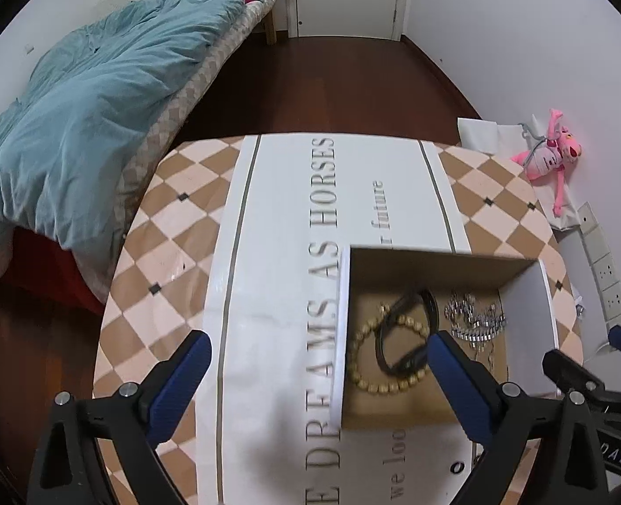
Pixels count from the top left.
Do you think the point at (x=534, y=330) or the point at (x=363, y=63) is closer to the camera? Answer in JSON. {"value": "point at (x=534, y=330)"}
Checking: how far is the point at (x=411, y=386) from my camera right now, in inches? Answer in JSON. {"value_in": 7.7}
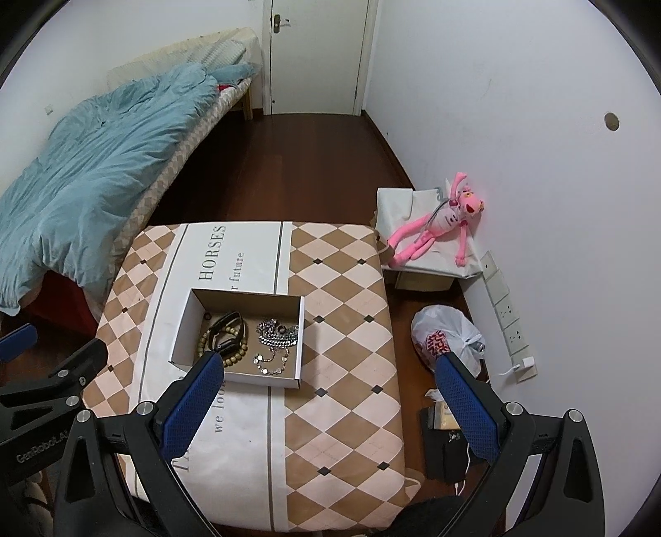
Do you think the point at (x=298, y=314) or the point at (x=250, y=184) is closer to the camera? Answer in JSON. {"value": "point at (x=298, y=314)"}
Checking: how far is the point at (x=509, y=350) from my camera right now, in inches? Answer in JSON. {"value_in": 24.8}
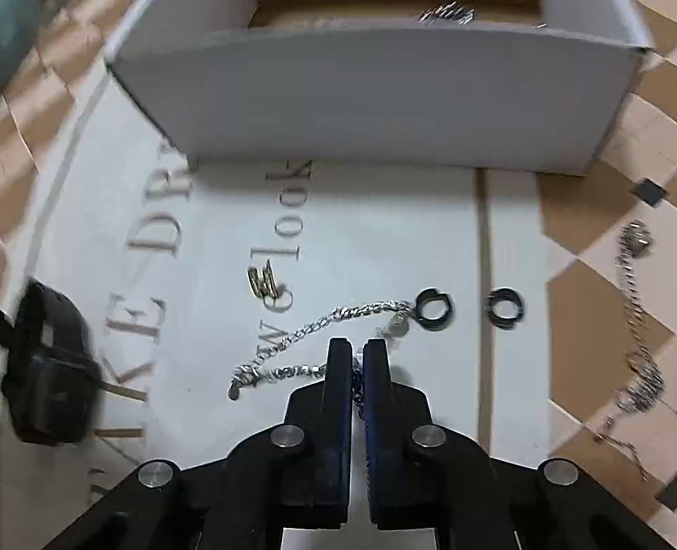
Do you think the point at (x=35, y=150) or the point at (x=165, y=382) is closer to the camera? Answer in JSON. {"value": "point at (x=165, y=382)"}
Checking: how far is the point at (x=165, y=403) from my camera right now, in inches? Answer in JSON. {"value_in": 5.9}
